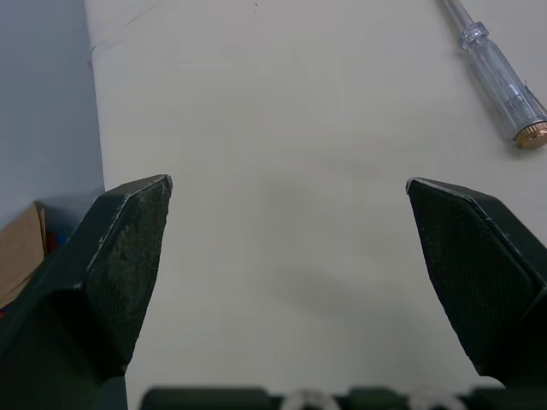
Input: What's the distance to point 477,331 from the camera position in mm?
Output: roughly 69 millimetres
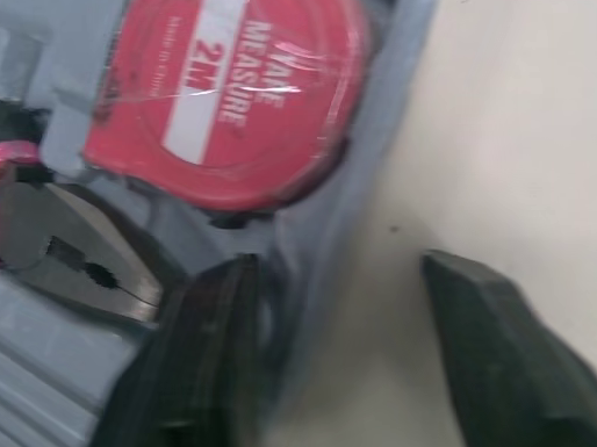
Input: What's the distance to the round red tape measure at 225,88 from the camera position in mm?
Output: roughly 85 millimetres
